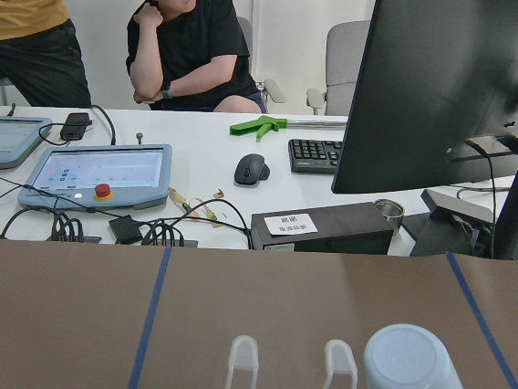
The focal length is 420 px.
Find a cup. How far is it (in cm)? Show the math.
Position in the image: (388, 208)
Opposite edges: (383, 199), (401, 223)
Size in the image = √((401 − 383)² + (223 − 199)²) = 30 px
Real size ≈ 5.5 cm
Distance from the camera = focal length × real size ÷ size in the image = 420 × 5.5 ÷ 30 = 77.0 cm
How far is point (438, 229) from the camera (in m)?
0.741
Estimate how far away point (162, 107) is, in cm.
165.6
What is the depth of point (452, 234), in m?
0.733
